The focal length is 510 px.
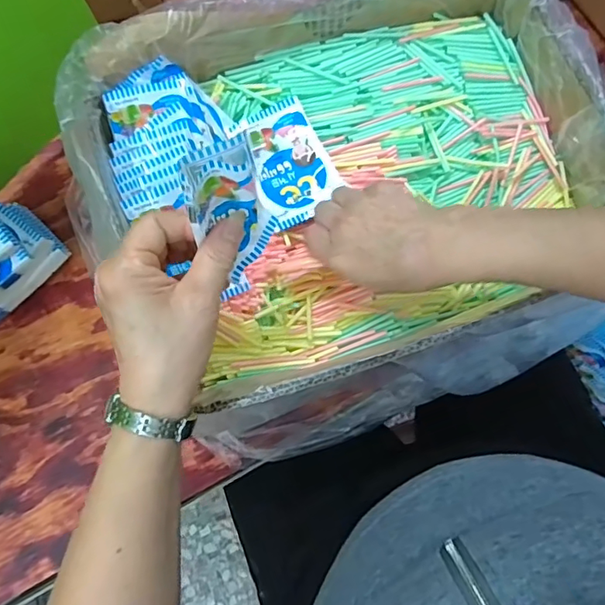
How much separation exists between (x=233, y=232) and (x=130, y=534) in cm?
17.1

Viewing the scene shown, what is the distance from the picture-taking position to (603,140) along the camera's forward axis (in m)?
0.40

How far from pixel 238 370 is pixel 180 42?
10.64 inches

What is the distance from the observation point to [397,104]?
45.7cm

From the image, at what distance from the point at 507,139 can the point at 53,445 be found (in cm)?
50.8

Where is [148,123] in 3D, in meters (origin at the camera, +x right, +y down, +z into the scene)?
(-0.125, -0.148, 0.408)

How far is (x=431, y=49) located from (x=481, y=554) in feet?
1.35

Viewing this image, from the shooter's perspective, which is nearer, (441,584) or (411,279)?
(441,584)

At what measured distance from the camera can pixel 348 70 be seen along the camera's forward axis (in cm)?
45.0

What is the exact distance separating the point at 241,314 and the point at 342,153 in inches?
6.61

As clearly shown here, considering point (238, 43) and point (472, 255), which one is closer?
point (472, 255)

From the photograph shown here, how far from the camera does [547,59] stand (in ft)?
1.39

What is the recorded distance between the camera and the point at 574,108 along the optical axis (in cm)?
42.2

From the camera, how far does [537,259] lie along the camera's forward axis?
12.30 inches

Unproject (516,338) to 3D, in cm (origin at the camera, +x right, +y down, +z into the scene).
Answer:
(20.2, 3.1, 48.7)

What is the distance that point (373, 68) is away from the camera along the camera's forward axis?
17.90 inches

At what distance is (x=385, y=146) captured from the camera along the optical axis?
0.45 m

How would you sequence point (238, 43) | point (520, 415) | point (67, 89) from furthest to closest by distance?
point (520, 415), point (238, 43), point (67, 89)

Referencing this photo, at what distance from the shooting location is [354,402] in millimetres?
482

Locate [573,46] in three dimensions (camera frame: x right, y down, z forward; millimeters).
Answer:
(231, -218, 409)

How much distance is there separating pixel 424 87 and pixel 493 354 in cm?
25.5

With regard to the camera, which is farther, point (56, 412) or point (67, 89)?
point (56, 412)

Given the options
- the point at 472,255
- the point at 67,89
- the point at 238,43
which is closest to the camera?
the point at 472,255
